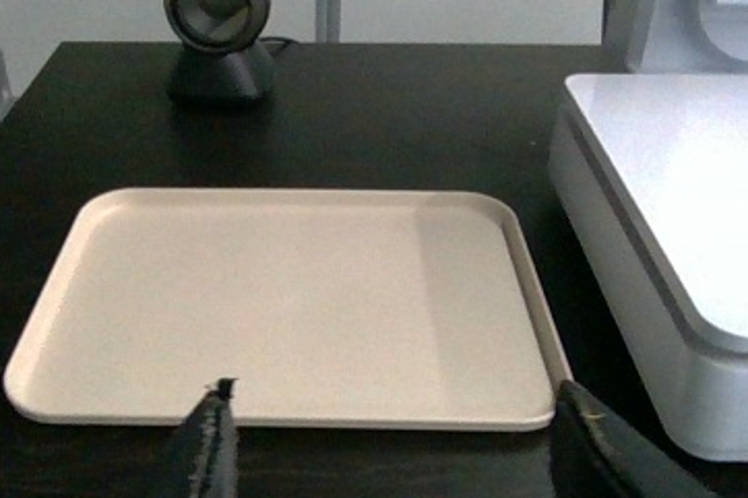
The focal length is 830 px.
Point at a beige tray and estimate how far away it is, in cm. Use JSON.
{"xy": [370, 310], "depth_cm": 50.2}
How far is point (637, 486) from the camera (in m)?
0.078
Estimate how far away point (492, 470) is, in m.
0.402
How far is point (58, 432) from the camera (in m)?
0.422
